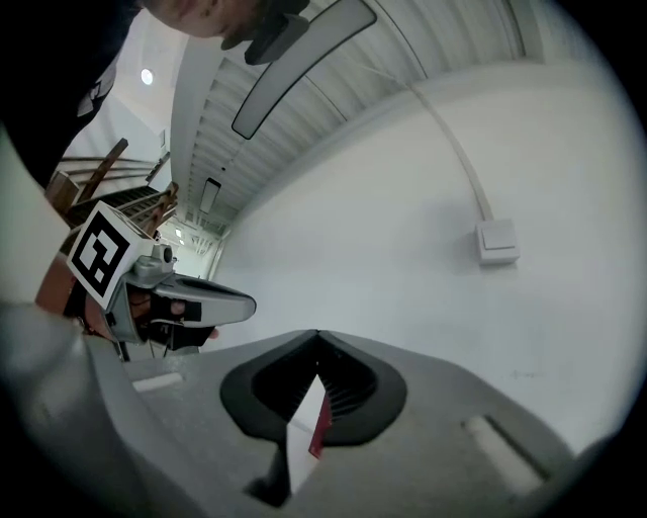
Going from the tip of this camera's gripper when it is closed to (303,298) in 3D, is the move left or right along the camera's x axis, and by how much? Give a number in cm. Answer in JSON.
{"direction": "left", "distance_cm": 5.6}

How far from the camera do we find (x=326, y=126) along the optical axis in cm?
109.3

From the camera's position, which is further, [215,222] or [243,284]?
[215,222]

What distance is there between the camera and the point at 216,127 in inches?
44.76

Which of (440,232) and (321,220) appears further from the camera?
(321,220)

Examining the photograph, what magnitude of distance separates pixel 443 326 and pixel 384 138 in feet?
2.56

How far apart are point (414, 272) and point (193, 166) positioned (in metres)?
2.83

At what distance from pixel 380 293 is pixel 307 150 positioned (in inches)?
57.88

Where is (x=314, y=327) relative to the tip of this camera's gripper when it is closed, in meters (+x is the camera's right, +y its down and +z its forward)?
(-0.011, 0.190, 0.377)

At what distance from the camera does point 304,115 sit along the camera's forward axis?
1.02 meters

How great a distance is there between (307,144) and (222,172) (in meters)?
1.35

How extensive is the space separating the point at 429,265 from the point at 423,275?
0.03 meters

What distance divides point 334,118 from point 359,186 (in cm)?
94.9

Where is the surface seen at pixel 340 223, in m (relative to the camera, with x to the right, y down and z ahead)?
(0.079, -0.126, 0.588)

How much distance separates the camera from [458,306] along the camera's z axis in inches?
9.47

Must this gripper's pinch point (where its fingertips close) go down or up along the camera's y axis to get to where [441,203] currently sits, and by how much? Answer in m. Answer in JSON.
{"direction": "up", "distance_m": 0.190}

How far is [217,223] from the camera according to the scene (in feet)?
10.09

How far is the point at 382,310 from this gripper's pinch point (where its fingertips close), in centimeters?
31.0

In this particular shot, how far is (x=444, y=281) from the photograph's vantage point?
0.913ft

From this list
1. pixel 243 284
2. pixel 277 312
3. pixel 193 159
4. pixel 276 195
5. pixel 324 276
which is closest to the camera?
pixel 324 276

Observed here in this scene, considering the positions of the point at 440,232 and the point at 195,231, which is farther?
the point at 195,231

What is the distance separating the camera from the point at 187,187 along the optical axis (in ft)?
6.93

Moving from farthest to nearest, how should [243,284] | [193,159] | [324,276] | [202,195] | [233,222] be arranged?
1. [233,222]
2. [202,195]
3. [193,159]
4. [243,284]
5. [324,276]

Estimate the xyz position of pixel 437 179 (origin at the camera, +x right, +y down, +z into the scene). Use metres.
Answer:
(0.345, -0.223, 0.357)

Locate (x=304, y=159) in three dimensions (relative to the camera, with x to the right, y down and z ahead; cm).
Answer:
(-13.6, -85.3, 122.4)

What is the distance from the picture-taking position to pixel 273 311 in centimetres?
69.1

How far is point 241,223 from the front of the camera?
2.08 metres
